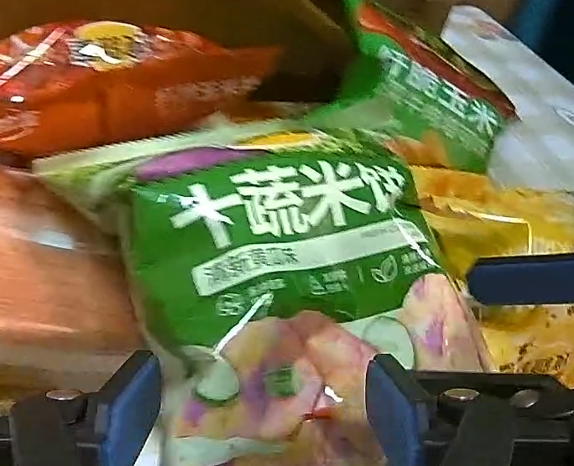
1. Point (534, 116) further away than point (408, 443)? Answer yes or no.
Yes
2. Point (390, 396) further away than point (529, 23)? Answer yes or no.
No
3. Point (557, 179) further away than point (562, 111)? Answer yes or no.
No
